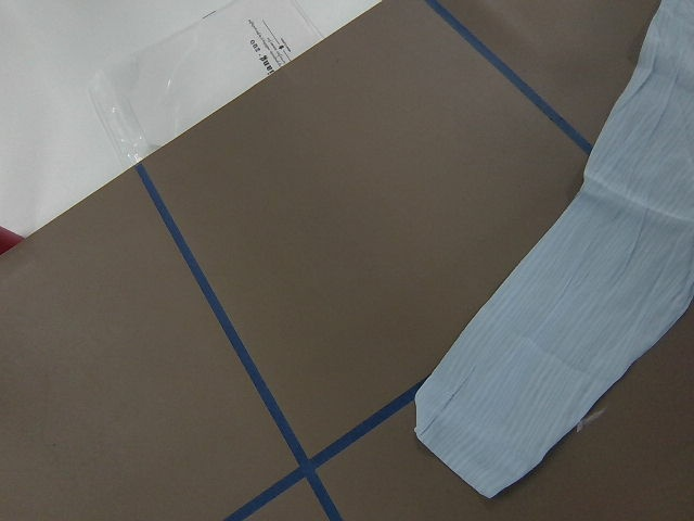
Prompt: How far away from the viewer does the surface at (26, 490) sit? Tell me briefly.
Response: About 0.495 metres from the camera.

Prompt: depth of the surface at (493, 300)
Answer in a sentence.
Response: The depth is 0.475 metres.

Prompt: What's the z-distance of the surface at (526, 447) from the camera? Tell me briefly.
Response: Roughly 0.427 metres.

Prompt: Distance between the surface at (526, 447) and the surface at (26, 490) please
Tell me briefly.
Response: Around 0.479 metres, point to point.

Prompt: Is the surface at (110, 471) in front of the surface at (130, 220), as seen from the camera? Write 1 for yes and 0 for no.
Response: 1

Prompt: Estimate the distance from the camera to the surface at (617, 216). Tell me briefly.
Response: Depth: 0.479 metres.

